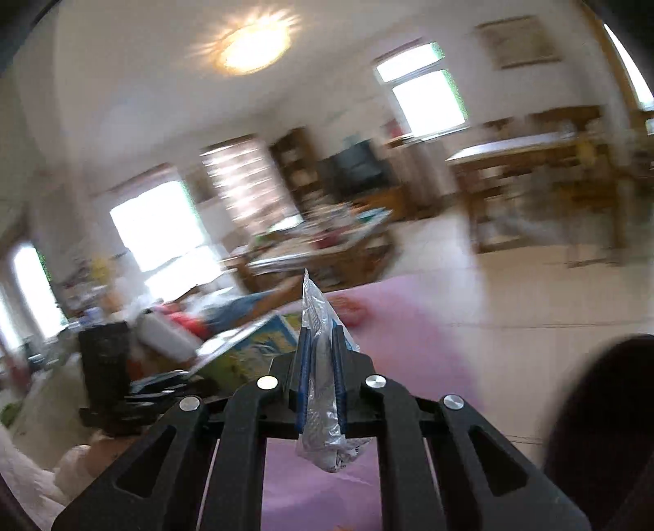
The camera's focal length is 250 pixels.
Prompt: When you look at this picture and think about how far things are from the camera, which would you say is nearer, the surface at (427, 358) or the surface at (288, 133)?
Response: the surface at (427, 358)

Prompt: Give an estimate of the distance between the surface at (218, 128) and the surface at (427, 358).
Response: 4.53 metres

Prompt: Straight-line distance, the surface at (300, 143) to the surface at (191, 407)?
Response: 4.27 metres

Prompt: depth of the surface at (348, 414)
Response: 0.07 metres

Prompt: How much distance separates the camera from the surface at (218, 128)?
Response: 3.50 metres

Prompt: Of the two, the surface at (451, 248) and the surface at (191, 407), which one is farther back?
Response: the surface at (451, 248)

